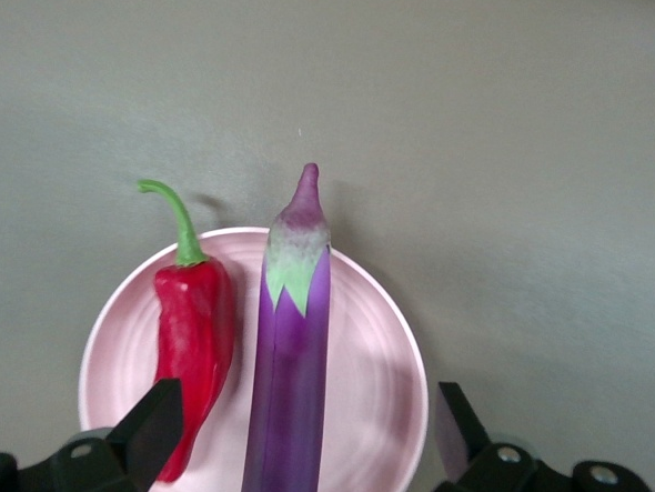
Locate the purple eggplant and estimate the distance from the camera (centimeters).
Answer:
(293, 362), 20.6 centimeters

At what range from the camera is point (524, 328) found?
25.8 cm

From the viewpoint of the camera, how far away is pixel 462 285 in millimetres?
259

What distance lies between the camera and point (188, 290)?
22.4 cm

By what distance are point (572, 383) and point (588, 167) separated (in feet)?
0.432

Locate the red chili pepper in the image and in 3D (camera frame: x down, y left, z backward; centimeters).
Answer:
[194,328], at (4.3, 6.9, -22.6)

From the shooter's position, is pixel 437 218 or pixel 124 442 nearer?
pixel 124 442

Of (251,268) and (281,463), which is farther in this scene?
(251,268)

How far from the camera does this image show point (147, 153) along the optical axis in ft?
0.874

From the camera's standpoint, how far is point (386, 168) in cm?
25.9

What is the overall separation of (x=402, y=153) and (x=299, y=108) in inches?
2.68

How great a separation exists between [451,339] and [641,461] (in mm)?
138

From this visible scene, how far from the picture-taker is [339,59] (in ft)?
0.845

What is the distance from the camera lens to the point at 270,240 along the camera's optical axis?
0.212 metres

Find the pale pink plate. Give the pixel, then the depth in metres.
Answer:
(372, 339), 0.253 metres

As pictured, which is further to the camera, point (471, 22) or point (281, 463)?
point (471, 22)

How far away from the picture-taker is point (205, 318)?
0.229 metres

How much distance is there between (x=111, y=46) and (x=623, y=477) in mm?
315

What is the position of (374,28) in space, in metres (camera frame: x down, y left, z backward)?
(-0.131, -0.028, -0.256)

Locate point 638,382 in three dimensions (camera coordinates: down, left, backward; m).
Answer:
(0.083, -0.190, -0.256)
